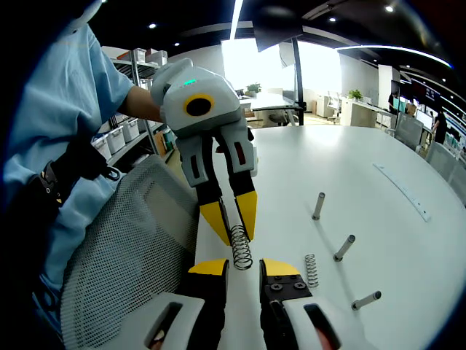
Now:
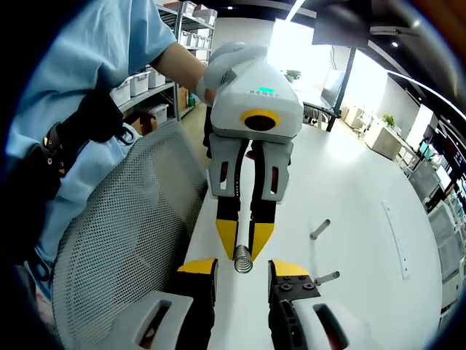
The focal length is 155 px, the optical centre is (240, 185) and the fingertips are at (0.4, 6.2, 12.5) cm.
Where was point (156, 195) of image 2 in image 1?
[153, 226]
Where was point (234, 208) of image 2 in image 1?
[216, 194]
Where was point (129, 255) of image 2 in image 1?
[136, 282]
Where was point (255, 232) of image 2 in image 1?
[240, 206]
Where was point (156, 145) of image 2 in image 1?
[141, 178]
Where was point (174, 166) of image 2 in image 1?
[162, 196]
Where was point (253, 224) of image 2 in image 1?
[236, 199]
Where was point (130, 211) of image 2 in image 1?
[129, 242]
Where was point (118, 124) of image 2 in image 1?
[103, 164]
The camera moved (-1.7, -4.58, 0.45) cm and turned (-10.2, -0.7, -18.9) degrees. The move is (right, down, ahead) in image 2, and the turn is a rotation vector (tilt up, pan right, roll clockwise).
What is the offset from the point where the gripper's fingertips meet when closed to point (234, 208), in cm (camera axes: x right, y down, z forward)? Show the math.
In image 1: (216, 194)
Lens distortion: small
With the camera's turn undone = (216, 194) rotated by (10.2, 0.7, 18.9) degrees = (221, 159)
Parallax in y = 159 - 208 = -49 px
Pixels from centre = 159 - 185 = -26 px
Depth = (focal length × move down - pixels from centre × move ahead) / parallax = (155 × (-4.58) - (-26) × 0.45) / (-49) = (-709.9 - (-11.7)) / (-49) = -698.2 / (-49) = 14.2 cm
Right of the camera = (x - centre x) × depth / focal length = (234 - 240) × 14.2 / 155 = -0.5 cm
Down from the camera = (y - centre y) × depth / focal length = (208 - 185) × 14.2 / 155 = 2.1 cm
Offset = (right, down, depth) - fingertips = (-0.5, 2.1, 14.2) - (0.4, 6.2, 12.5) = (-0.9, -4.1, 1.7) cm
Between the fingers? no
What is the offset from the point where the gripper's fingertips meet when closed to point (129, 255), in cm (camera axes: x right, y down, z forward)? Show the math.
In image 1: (136, 282)
Lens distortion: significant, but it mostly cancels in the depth
With the camera's turn undone = (136, 282) rotated by (10.2, 0.7, 18.9) degrees = (126, 213)
Parallax in y = 213 - 255 = -42 px
Pixels from centre = 213 - 185 = 28 px
Depth = (focal length × move down - pixels from centre × move ahead) / parallax = (155 × (-4.58) - 28 × 0.45) / (-42) = (-709.9 - 12.6) / (-42) = -722.5 / (-42) = 17.2 cm
Right of the camera ≈ -16.6 cm
Down from the camera ≈ 10.5 cm
Offset = (right, down, depth) - fingertips = (-16.6, 10.5, 17.2) - (0.4, 6.2, 12.5) = (-17.0, 4.3, 4.7) cm
Between the fingers? no
